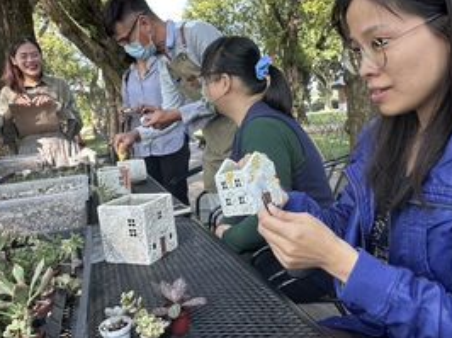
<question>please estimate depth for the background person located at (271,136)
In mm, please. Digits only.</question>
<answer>1321</answer>
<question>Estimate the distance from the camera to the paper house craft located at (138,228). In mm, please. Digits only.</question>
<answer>1065</answer>
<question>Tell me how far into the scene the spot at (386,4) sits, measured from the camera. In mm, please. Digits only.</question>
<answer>818</answer>
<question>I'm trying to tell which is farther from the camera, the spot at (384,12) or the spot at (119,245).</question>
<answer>spot at (119,245)</answer>
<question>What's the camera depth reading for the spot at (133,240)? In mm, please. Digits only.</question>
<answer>1077</answer>
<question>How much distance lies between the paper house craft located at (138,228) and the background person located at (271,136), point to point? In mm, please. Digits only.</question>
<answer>419</answer>
